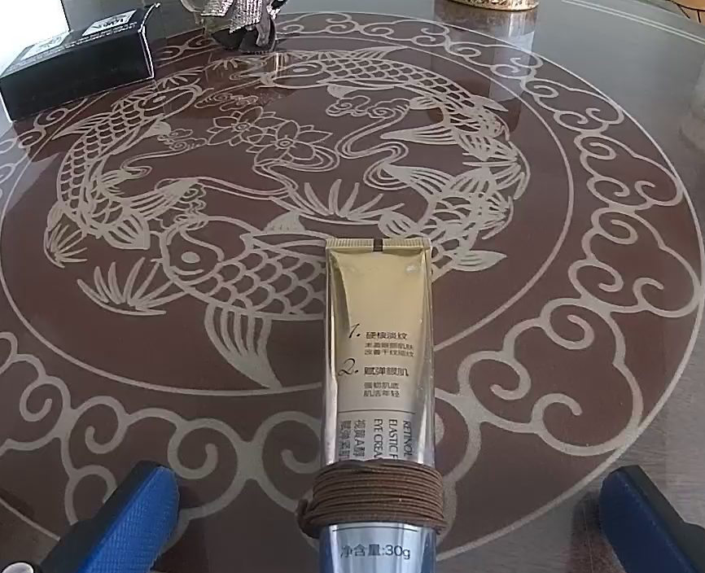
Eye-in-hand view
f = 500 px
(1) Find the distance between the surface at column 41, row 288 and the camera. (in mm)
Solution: 160 mm or so.
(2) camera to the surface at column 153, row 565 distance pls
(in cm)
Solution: I'd estimate 10.0 cm.
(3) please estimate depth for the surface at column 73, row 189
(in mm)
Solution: The depth is 196 mm.
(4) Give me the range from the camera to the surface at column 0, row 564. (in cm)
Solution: It's roughly 9.7 cm from the lens.
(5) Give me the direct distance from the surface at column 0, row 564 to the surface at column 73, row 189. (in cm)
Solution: That's roughly 15.7 cm.
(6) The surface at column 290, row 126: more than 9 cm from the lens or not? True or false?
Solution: true
